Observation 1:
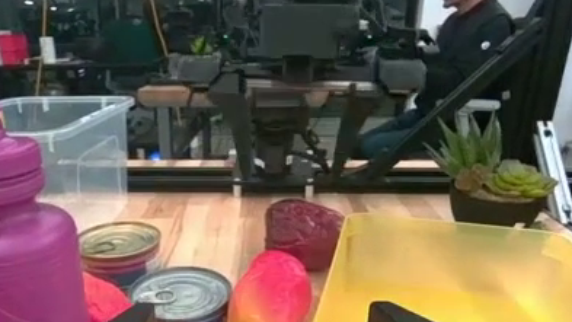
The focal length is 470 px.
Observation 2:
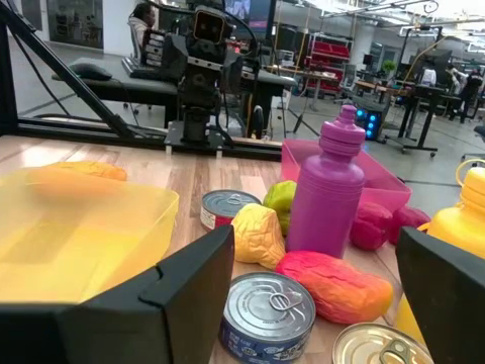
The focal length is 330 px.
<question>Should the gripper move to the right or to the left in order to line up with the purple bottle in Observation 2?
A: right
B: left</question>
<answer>A</answer>
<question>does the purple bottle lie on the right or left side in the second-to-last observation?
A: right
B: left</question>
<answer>B</answer>
